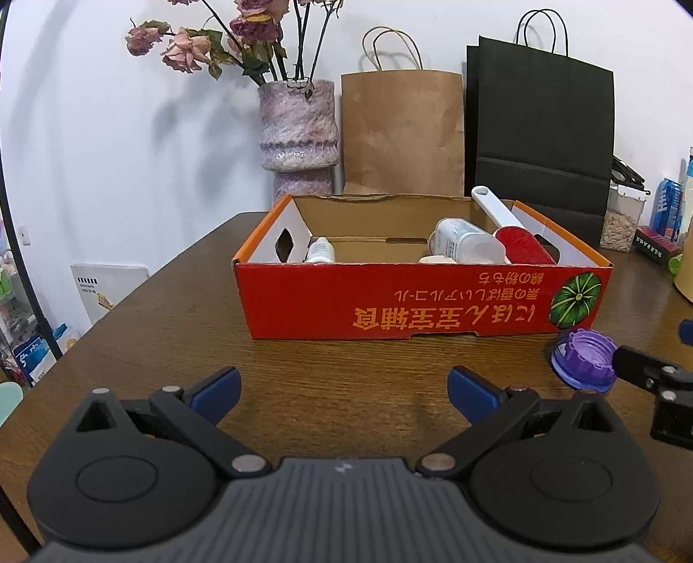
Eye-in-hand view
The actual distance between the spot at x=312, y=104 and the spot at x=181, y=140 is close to 14.1 inches.
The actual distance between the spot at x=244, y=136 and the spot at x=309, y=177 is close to 8.3 inches.
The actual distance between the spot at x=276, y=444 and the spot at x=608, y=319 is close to 13.7 inches.
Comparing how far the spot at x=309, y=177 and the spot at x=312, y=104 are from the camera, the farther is the spot at x=309, y=177.
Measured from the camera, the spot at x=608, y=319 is 10.6 inches away.
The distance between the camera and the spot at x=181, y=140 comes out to 23.8 inches.
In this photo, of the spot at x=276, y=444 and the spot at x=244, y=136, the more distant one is the spot at x=244, y=136.
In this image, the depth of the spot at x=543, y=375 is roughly 8.3 inches.
